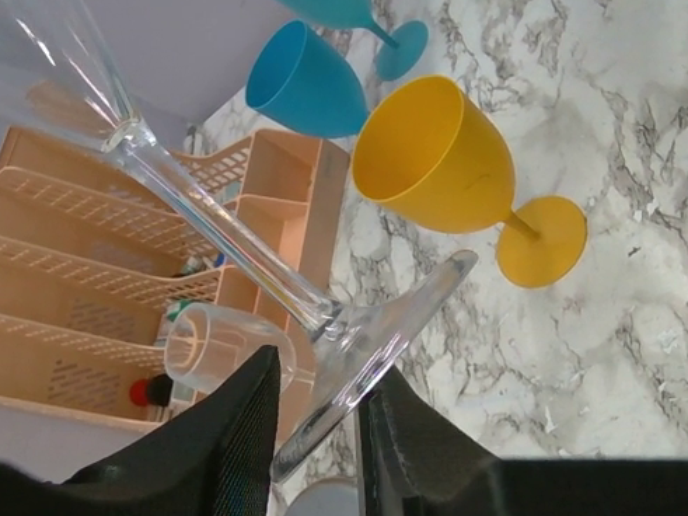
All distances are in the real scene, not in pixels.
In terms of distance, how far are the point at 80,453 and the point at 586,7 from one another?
28.55 inches

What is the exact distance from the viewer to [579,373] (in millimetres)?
405

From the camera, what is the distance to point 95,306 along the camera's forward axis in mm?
765

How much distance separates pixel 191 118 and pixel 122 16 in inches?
8.70

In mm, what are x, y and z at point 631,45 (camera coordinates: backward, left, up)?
(-472, -222, 164)

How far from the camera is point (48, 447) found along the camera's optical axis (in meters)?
0.70

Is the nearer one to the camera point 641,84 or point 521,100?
point 641,84

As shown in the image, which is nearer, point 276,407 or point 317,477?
point 276,407

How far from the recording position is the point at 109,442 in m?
0.76

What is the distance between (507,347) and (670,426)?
0.414ft

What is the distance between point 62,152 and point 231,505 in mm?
787

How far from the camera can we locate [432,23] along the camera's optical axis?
667 mm

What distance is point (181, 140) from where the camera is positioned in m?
1.07

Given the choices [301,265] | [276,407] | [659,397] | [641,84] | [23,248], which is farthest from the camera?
[23,248]

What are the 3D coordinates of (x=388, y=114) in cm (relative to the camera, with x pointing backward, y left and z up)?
(-39.3, -2.9, 9.2)

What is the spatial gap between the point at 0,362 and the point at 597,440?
62.9cm

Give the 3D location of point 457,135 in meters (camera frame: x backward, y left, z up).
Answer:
(-0.333, -0.062, 0.066)

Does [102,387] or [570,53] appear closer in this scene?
[570,53]

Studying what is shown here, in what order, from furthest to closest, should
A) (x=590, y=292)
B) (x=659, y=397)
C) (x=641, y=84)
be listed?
(x=641, y=84) > (x=590, y=292) > (x=659, y=397)

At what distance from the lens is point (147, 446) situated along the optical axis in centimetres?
8.4

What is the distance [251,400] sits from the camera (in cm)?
10.7

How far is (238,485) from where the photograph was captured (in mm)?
91

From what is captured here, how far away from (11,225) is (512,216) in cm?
58.2
